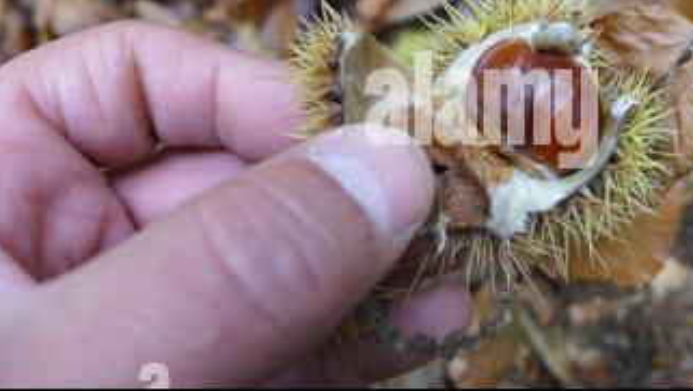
Please determine how far apart the brown leaf near (666, 70) and the spiky husk near (553, 225) are. Give it in cm. Looks like 3.3 centimetres.
Please work out how wide the spiky husk near (553, 225) is. Give it in cm. Around 5.1 centimetres, I'd say.
What's the z-distance of the spiky husk near (553, 225) from the camera, in cm? The spiky husk near (553, 225) sits about 22.4 centimetres away.
